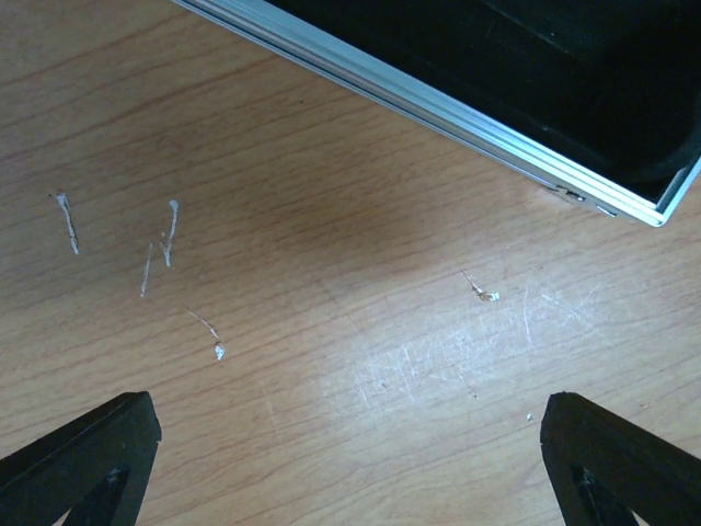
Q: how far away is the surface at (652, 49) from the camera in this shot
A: Approximately 4 in
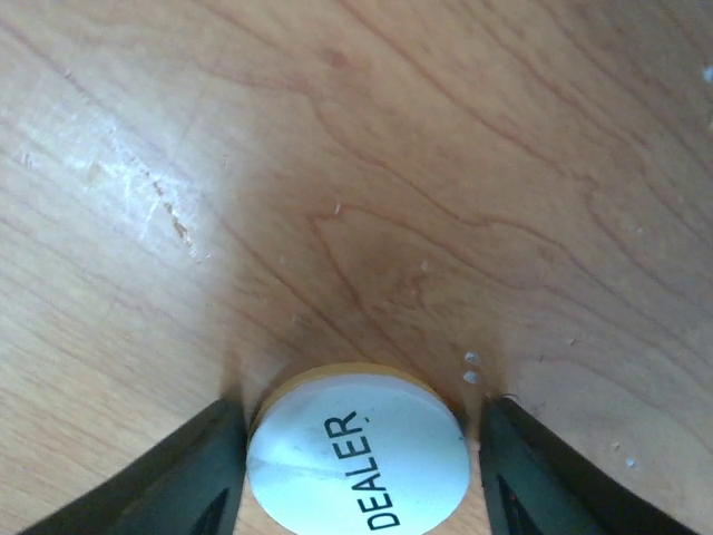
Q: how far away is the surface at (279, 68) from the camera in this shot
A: Approximately 3 in
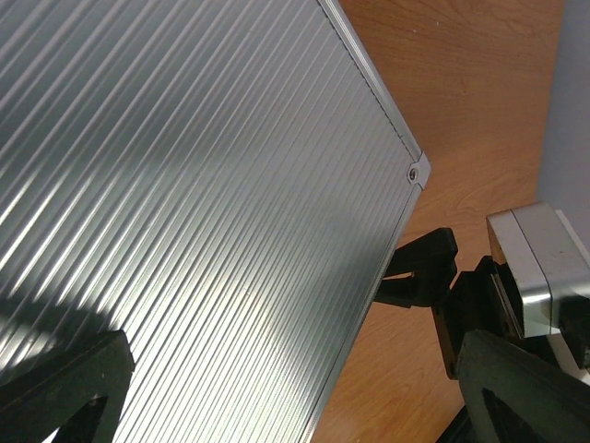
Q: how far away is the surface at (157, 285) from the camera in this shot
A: Approximately 4 in
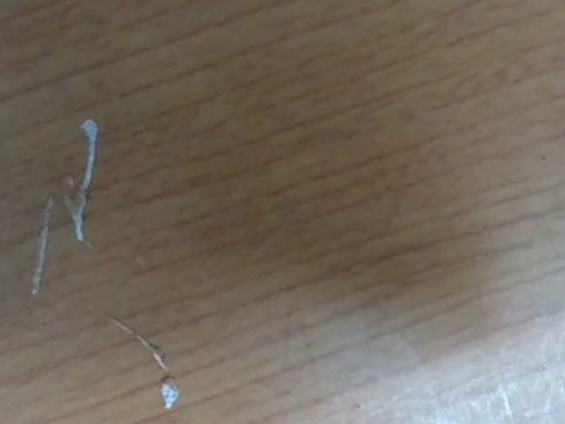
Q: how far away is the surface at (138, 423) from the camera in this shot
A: Approximately 5 in
